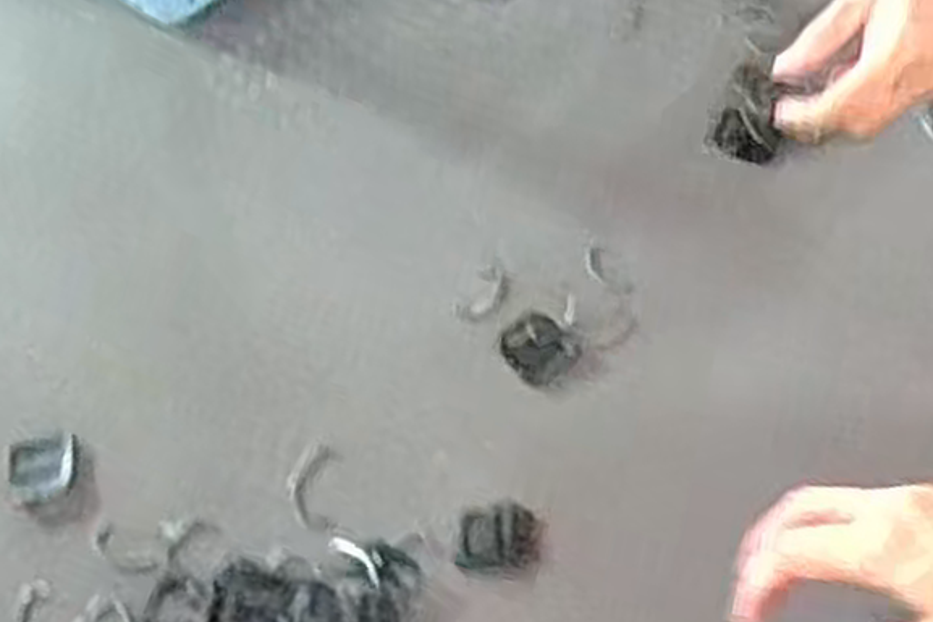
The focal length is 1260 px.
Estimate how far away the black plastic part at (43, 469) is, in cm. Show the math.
Endpoints: (43, 435), (43, 505)
True size ≈ 3.2 cm
Size in the image = 505 - 435 = 70 px
Distance from the camera = focal length * true size / size in the image = 1260 * 3.2 / 70 = 57.6 cm
